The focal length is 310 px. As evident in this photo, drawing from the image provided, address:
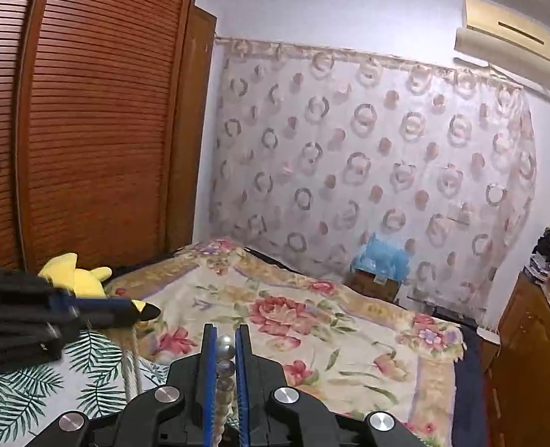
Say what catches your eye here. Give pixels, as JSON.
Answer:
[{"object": "glossy pearl bead necklace", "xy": [225, 362]}]

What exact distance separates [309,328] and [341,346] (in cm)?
14.3

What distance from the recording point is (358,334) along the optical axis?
1.094 m

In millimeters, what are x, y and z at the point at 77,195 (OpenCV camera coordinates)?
(-695, -120, 934)

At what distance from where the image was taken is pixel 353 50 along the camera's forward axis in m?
1.790

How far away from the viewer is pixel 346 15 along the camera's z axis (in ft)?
5.765

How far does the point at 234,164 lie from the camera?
2297 millimetres

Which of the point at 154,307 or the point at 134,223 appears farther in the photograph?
the point at 134,223

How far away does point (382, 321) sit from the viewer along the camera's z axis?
1199mm

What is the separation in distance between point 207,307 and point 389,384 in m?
0.710

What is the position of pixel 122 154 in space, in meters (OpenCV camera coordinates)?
(-0.590, -0.289, 1.091)

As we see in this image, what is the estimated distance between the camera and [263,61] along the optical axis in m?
2.044

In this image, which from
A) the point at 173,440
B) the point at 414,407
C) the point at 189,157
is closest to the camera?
the point at 173,440

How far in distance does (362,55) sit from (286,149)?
0.867m

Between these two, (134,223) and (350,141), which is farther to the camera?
(350,141)

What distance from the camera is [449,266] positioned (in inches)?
69.06

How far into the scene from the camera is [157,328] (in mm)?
895

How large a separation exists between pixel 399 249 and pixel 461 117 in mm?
960
